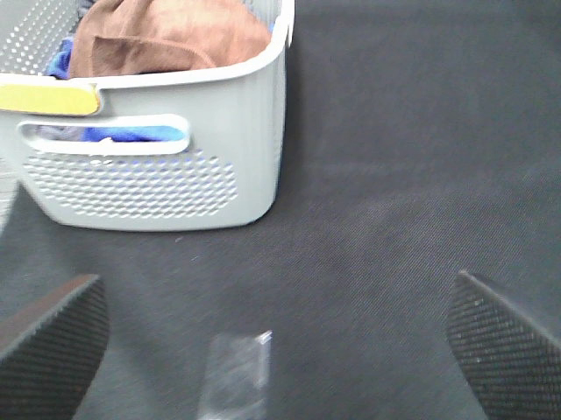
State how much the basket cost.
The photo doesn't show what the basket cost, so I can't tell.
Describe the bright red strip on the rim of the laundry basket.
The strip on the basket's rim is yellow, not red.
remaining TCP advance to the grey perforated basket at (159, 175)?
22.5 cm.
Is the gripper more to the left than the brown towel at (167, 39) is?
No.
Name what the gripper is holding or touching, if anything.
Nothing that can be seen
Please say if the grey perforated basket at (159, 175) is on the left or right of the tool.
Left.
